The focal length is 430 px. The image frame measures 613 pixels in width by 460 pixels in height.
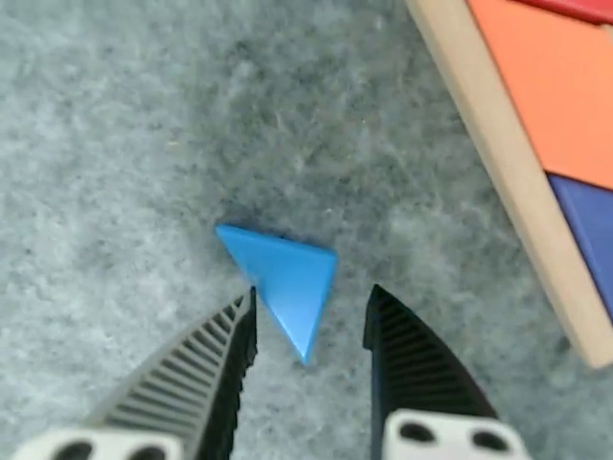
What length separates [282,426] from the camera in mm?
143

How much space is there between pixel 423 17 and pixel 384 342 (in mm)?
77

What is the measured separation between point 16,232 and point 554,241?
0.493 feet

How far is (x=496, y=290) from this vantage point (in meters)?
0.128

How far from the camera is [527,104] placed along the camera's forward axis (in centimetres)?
10.7

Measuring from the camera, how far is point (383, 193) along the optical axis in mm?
120

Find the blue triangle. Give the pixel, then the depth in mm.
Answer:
(285, 282), 122 mm

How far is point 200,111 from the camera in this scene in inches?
4.54

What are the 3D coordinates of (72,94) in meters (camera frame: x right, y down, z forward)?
(-0.062, -0.037, 0.115)

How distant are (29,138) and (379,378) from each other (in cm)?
11.1

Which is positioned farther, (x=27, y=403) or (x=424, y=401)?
(x=27, y=403)

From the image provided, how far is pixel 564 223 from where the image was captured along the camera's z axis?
114 millimetres

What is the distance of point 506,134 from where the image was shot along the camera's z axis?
108mm

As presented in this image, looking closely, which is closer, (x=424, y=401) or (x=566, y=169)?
(x=424, y=401)

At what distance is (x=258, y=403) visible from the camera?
0.141m

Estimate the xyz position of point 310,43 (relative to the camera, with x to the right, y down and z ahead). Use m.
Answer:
(0.002, -0.048, 0.109)

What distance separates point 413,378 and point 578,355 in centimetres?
7.6

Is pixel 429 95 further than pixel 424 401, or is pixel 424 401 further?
pixel 429 95
